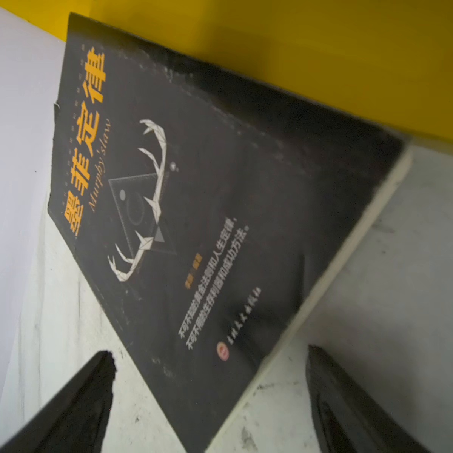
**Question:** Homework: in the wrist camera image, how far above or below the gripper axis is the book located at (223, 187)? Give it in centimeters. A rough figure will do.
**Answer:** Up 5 cm

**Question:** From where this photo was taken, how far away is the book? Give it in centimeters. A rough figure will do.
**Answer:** 10 cm

